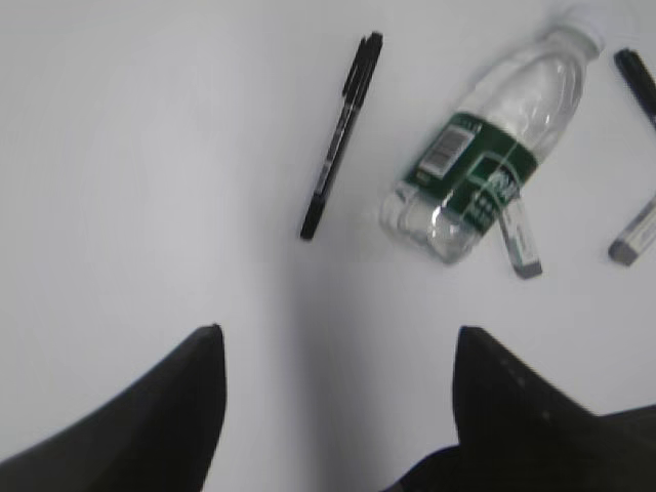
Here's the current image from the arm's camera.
With depth held fixed, what translation aligns the gripper with the bottle? 9.4 cm to the right, 2.8 cm up
How big is the sideways gap from the hand to the glossy black pen at pixel (359, 79), and which way? 1.5 cm to the right
Tool tip moves 12 cm along its heading. Still short of the bottle afterwards? Return a boolean. true
Along the approach direction, how far is the glossy black pen at pixel (359, 79) past the fingertips? roughly 21.8 cm
Tool frame: the glossy black pen at pixel (359, 79)'s up/down offset from the tool axis? 4.8 cm up
